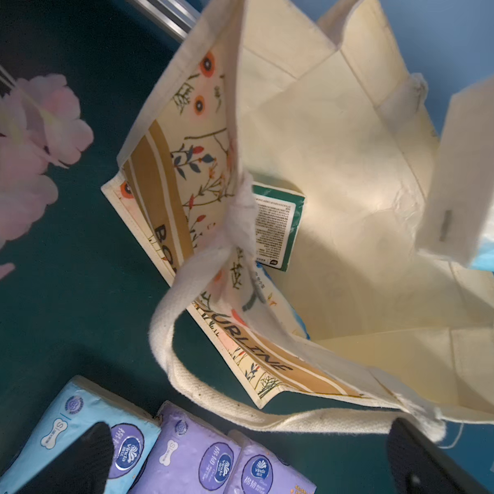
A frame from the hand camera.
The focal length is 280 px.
In the horizontal range covered by the purple pack at (191, 460) and the light blue pack at (84, 405), is the light blue pack at (84, 405) at the left or right end?
left

To approach the purple pack at (191, 460) from the side facing the light blue pack at (84, 405), do I come in from the right or left, in the camera view?
left

